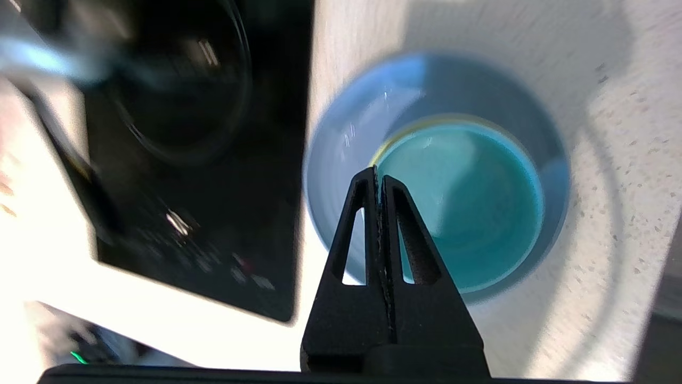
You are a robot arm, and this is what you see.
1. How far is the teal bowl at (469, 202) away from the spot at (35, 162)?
53.5cm
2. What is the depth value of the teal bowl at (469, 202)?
25.0cm
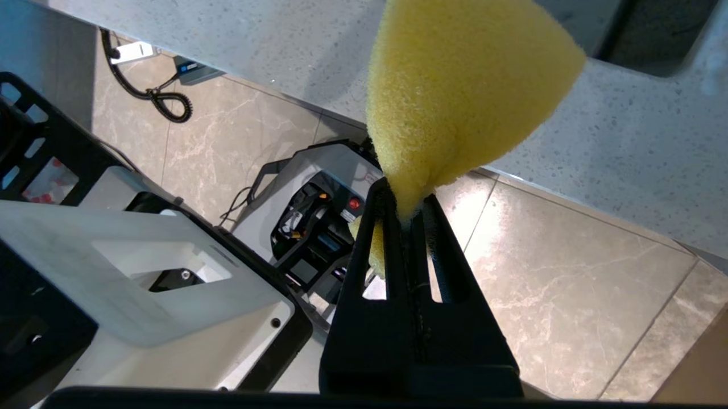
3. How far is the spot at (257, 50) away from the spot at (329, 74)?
8.1cm
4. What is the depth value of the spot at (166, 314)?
25.0cm
